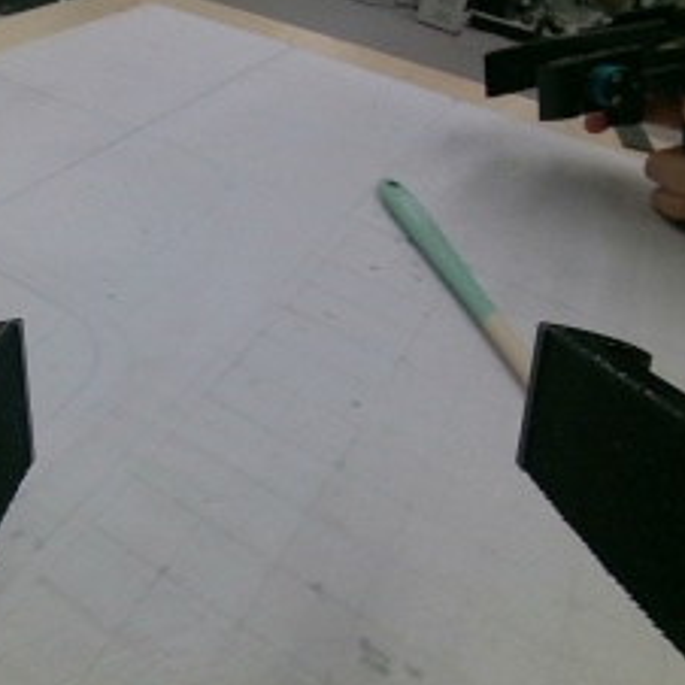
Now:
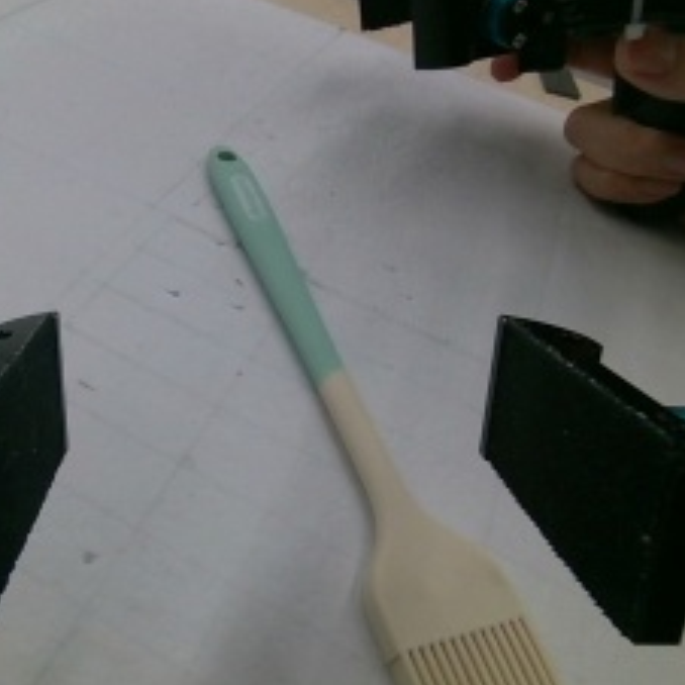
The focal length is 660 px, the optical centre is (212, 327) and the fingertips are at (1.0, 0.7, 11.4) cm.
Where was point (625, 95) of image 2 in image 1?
out of view
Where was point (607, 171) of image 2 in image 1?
[680, 197]
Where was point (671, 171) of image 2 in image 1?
out of view
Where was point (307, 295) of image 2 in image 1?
[466, 271]
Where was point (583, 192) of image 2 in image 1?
[661, 215]
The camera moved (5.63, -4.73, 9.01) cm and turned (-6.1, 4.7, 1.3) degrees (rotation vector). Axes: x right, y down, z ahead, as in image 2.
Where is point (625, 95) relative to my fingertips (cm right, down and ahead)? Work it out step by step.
Match in image 1: out of view, so can't triangulate
Depth by eye ≈ 24.1 cm
Right of the camera ≈ 15.2 cm
Down from the camera ≈ -8.6 cm
From the fingertips = (right, down, depth) − fingertips = (15.2, -8.6, 24.1) − (1.0, 0.7, 11.4) = (14.2, -9.3, 12.7) cm
Would the fingertips close on that exact spot? no
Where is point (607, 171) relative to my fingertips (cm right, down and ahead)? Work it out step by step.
Match in image 1: (680, 197)
Lens distortion: small
Corrected for the turn = (680, 197) rotated by (6.1, -4.7, -1.3) degrees = (610, 121)
Shift in y = 121 − 171 = -50 px
Pixels from centre = 121 − 327 = -206 px
Depth = (focal length × move down − pixels from centre × move ahead) ÷ shift = (660 × (-4.73) − (-206) × 9.01) ÷ (-50) = (-3121.8 − (-1856.06)) ÷ (-50) = -1265.74 ÷ (-50) = 25.3 cm
Right of the camera = (x − centre x) × depth ÷ focal length = (607 − 212) × 25.3 ÷ 660 = 15.1 cm
Down from the camera = (y − centre y) × depth ÷ focal length = (171 − 327) × 25.3 ÷ 660 = -6.0 cm
From the fingertips = (right, down, depth) − fingertips = (15.1, -6.0, 25.3) − (1.0, 0.7, 11.4) = (14.1, -6.7, 13.9) cm
Would the fingertips close on that exact spot? no
